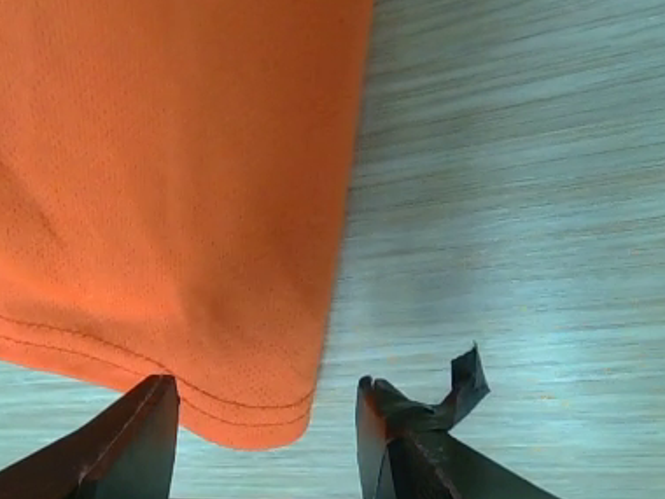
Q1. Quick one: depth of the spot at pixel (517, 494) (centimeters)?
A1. about 8.7 cm

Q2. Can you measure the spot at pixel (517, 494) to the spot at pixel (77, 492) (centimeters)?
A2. about 5.5 cm

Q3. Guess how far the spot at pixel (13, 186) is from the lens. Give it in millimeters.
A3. about 150 mm

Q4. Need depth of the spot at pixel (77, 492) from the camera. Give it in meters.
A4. about 0.078 m

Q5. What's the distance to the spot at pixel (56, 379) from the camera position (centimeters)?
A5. about 20.6 cm

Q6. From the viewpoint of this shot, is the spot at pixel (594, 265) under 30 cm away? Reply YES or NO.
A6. YES

